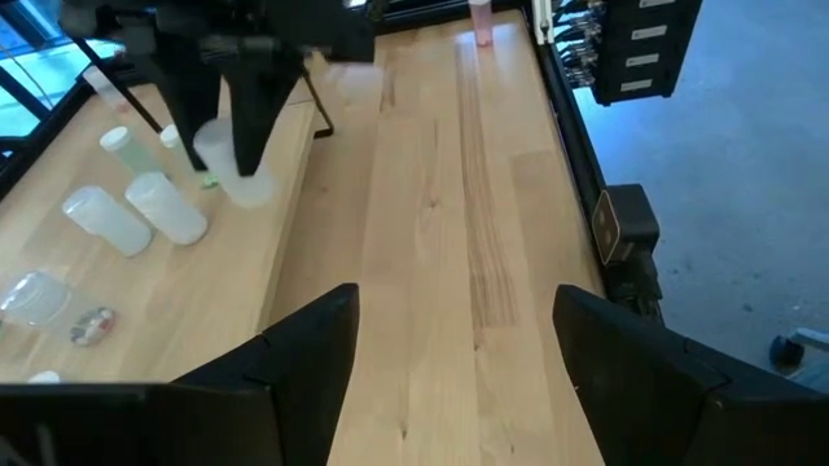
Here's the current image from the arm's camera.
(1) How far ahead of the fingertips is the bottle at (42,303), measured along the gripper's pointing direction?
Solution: 153 mm
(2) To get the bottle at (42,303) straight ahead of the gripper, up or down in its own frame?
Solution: down
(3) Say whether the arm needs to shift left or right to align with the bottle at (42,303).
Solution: left
